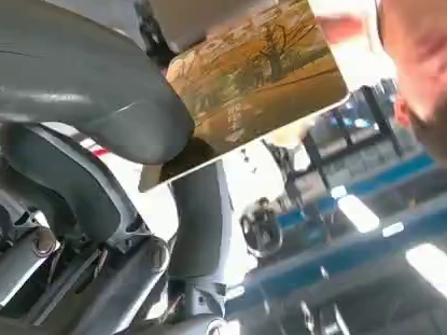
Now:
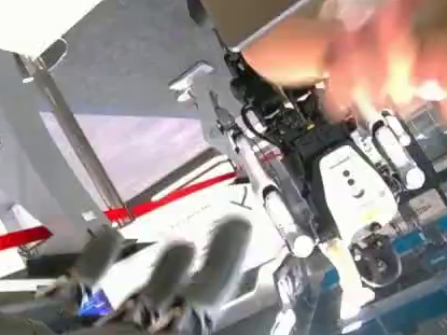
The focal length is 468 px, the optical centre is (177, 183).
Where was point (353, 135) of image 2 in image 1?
hidden
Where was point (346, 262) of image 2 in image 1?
[236, 232]
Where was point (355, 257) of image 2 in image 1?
[245, 229]
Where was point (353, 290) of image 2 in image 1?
[240, 259]
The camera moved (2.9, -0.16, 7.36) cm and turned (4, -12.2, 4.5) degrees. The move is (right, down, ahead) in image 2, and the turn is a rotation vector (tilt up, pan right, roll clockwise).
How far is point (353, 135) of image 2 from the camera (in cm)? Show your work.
In image 1: hidden, so can't triangulate
Depth: about 196.6 cm
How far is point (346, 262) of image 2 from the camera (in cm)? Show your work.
In image 1: (236, 232)
Lens distortion: small
Without the rotation = (236, 232) rotated by (-4, 12.2, -4.5) degrees = (348, 260)
Shift in x = 348 - 346 = 2 px, too small to triangulate
Depth: about 193.9 cm
